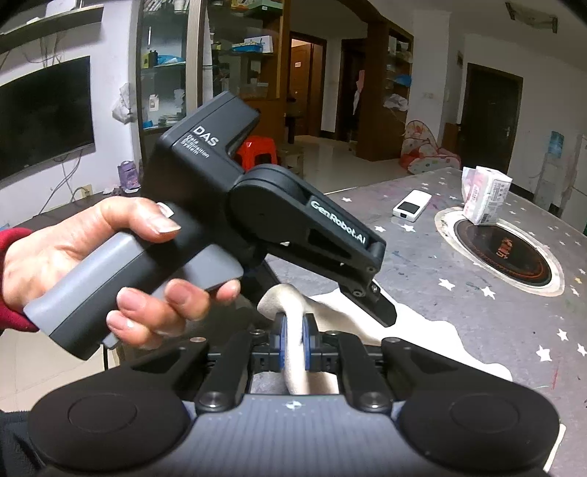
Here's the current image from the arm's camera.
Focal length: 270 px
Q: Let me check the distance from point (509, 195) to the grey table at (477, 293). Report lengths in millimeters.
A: about 731 mm
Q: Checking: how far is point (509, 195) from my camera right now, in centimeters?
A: about 72.7 cm
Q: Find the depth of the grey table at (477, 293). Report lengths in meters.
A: about 0.296 m
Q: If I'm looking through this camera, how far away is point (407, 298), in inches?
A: about 11.3 in
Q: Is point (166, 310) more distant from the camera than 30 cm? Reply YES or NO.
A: NO
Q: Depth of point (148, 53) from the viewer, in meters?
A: about 1.091 m
